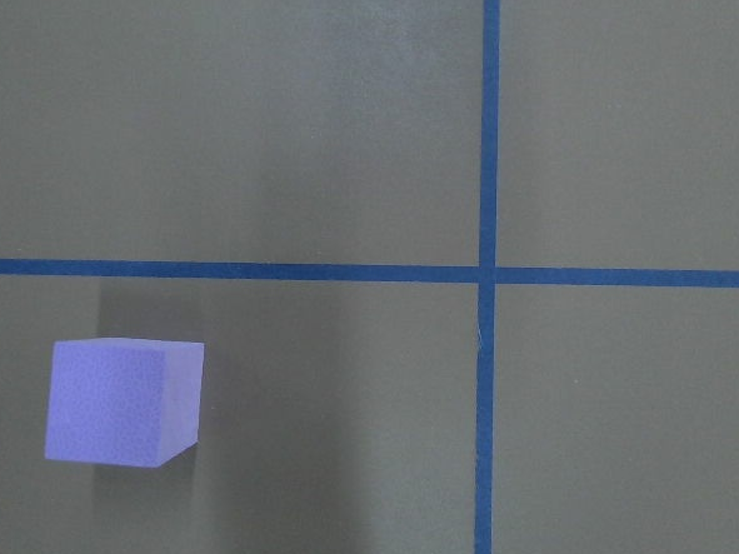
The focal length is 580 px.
Q1. What distance is the spot at pixel (613, 510) from the camera at? Use mm.
A1. 345 millimetres

Q2. Give the depth of the spot at pixel (644, 289) relative to the camera. Use mm.
A2. 349 millimetres

Q3. Give me the depth of the spot at pixel (31, 502). Use mm.
A3. 355 millimetres

Q4. what is distance between the spot at pixel (369, 131) and the spot at pixel (290, 268)
Use mm.
A4. 98 millimetres

